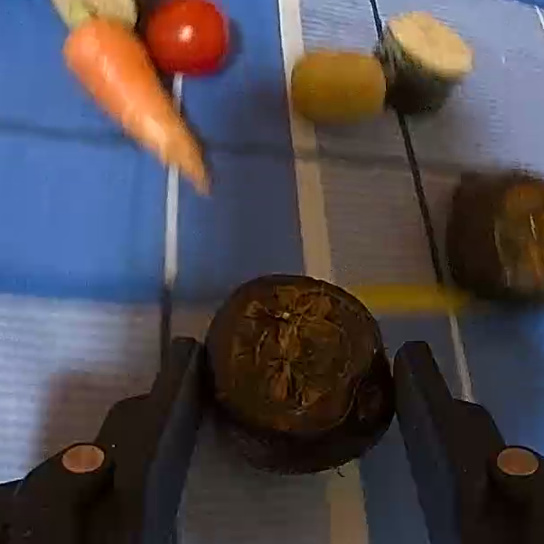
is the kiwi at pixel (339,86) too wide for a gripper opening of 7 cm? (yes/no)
No.
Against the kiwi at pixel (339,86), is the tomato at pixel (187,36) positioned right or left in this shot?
Left.
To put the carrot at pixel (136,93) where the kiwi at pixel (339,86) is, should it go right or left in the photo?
Right.
